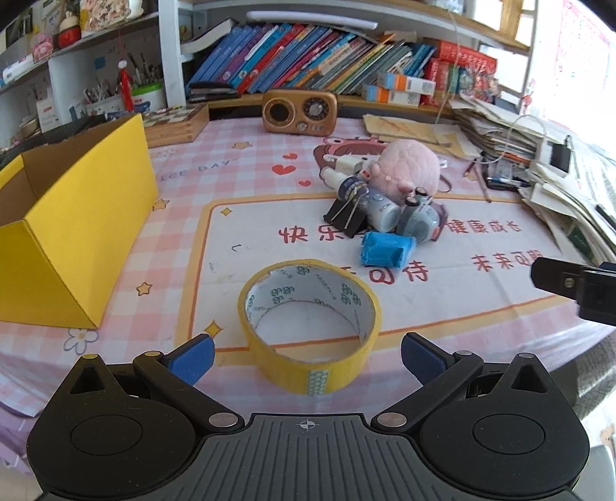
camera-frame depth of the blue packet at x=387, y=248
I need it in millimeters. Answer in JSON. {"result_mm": 249}
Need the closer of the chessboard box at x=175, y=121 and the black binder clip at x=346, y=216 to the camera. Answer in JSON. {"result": "black binder clip"}
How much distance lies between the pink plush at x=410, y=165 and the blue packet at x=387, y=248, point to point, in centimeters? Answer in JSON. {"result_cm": 11.4}
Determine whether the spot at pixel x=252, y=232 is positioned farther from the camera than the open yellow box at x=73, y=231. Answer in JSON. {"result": true}
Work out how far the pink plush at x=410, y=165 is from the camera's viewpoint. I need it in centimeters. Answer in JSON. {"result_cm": 29.3}
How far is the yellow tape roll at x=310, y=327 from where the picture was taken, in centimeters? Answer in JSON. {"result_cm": 21.5}
